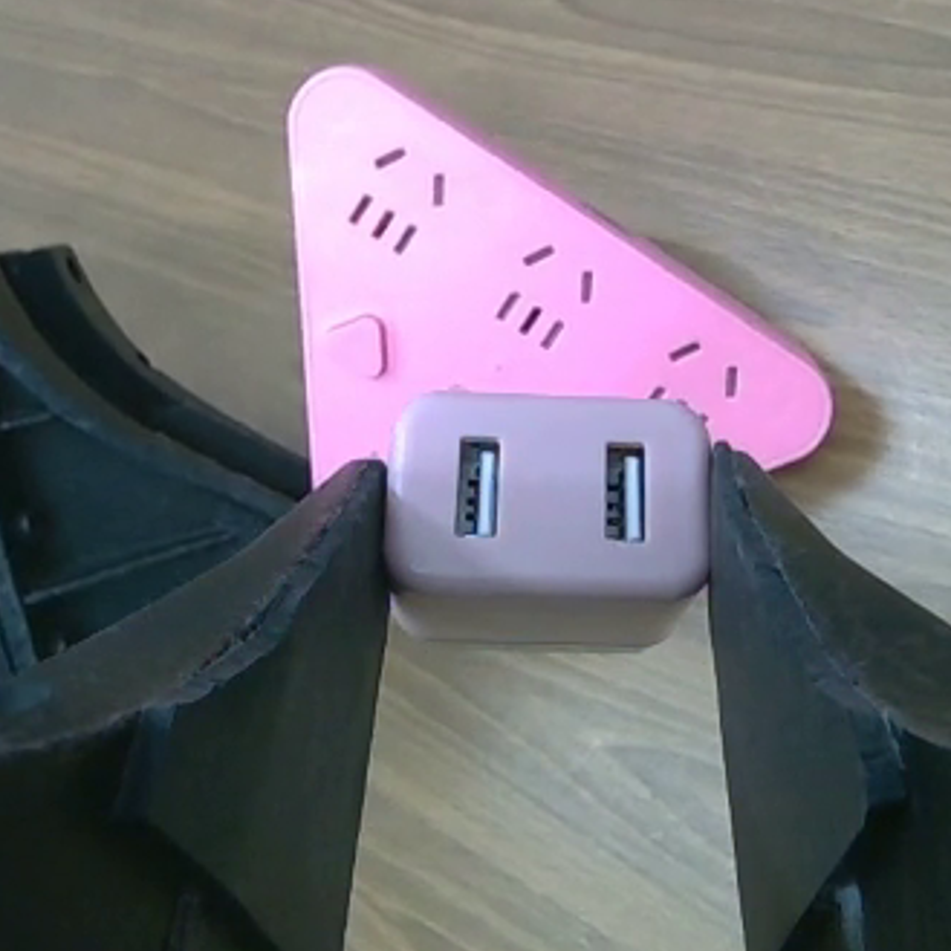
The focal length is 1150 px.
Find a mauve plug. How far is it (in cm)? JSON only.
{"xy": [547, 539], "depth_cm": 13.4}
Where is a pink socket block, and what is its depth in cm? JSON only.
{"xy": [501, 287], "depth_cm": 26.0}
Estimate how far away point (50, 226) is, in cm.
49.5
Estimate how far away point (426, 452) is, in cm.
13.7
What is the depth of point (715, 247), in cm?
33.1
